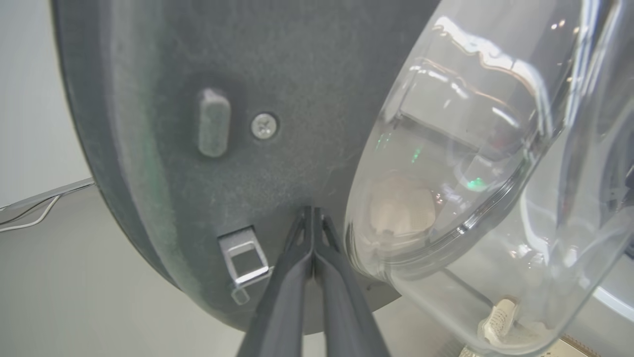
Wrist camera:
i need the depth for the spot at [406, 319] 19.8 inches.
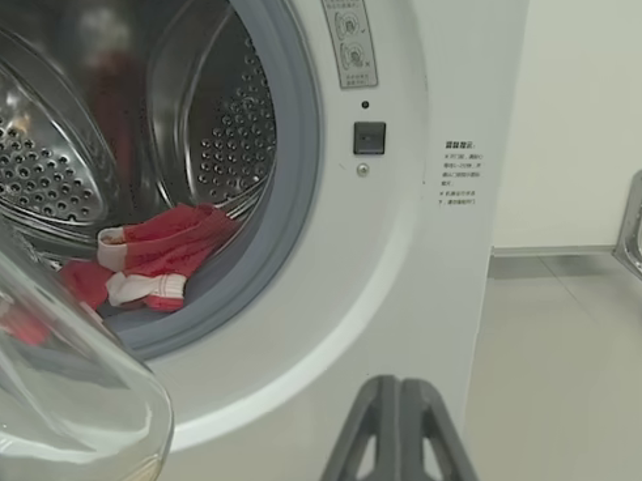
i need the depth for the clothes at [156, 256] 19.6 inches.
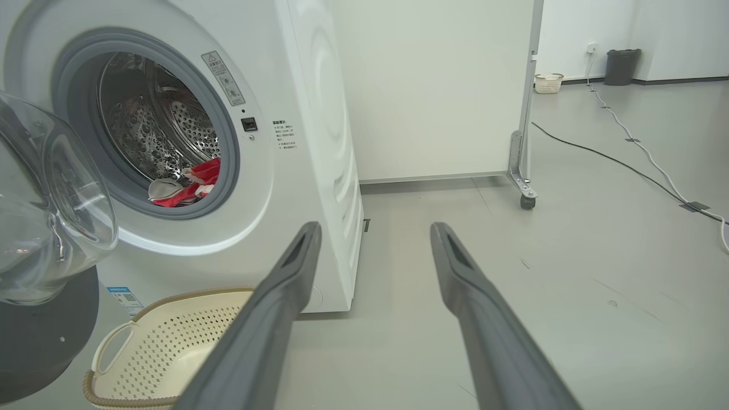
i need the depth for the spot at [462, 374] 19.8 inches.
